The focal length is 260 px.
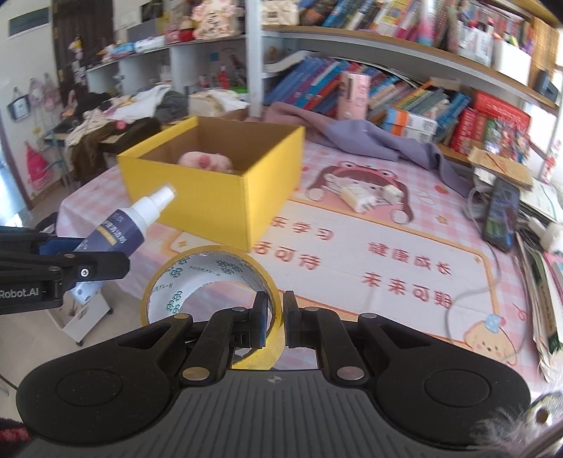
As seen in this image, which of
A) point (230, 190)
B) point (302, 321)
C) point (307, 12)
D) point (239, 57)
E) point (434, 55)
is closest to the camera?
point (302, 321)

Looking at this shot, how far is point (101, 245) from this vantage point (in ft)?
0.507

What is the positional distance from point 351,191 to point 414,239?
0.137m

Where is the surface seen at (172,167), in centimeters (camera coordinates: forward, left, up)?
(31.6, 12.9, 8.7)

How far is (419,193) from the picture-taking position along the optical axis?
1.632 feet

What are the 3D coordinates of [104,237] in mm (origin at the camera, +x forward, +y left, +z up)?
(158, 118, -2)

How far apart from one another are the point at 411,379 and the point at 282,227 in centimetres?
35.9

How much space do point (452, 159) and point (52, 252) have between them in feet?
2.745

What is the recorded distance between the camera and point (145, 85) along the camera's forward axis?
1133 mm

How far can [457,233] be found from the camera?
399mm

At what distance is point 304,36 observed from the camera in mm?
665

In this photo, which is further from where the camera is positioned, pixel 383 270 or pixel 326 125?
pixel 326 125

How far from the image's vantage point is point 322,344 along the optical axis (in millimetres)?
70

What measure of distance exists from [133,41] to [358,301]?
1.612 m

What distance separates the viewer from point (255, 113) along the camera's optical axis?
780 mm

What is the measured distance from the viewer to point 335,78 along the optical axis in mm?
678

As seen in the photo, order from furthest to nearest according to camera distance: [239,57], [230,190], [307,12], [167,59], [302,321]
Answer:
[167,59] > [239,57] > [307,12] > [230,190] > [302,321]

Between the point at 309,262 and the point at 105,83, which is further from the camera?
the point at 105,83

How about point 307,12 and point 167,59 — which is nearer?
point 307,12

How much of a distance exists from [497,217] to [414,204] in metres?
0.187

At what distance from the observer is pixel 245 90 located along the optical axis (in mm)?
837

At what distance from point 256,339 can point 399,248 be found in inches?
13.44

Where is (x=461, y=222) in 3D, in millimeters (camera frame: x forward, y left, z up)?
(425, -376, 24)
